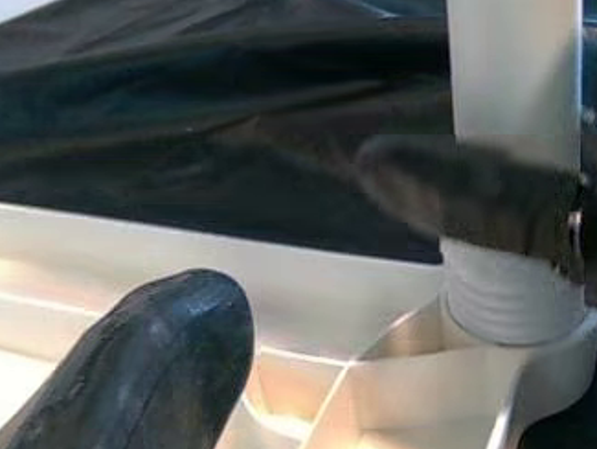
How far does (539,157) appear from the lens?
0.189 m

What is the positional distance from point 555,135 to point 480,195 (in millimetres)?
26

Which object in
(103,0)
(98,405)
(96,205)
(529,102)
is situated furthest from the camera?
(103,0)

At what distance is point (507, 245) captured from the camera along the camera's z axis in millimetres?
187

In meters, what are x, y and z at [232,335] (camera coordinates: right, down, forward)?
(-0.008, 0.014, 0.096)

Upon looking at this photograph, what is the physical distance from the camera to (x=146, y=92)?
43.0 centimetres

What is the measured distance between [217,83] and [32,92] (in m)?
0.100

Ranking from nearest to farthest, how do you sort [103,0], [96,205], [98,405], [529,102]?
1. [98,405]
2. [529,102]
3. [96,205]
4. [103,0]

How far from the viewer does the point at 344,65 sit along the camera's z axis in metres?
0.430

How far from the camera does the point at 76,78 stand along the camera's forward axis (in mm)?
430

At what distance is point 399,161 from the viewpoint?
0.656 ft

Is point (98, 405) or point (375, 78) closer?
point (98, 405)

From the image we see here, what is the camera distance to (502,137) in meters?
0.191

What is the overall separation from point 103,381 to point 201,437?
0.019 meters

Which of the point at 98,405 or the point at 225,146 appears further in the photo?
the point at 225,146

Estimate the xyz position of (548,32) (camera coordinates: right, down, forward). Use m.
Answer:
(0.061, -0.047, 0.179)

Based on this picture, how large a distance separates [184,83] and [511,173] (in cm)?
28.3

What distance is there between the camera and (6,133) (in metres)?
0.420

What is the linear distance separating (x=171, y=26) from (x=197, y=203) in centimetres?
26.3

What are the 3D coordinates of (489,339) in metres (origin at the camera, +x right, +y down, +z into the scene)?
(0.056, 0.034, 0.216)

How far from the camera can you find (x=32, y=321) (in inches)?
10.03

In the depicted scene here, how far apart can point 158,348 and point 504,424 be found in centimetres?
14.9
